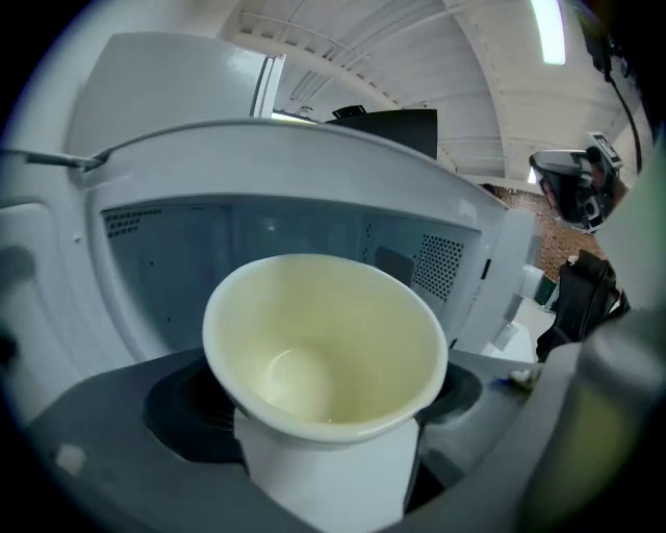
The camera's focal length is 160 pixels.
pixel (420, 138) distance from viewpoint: 72.2 cm
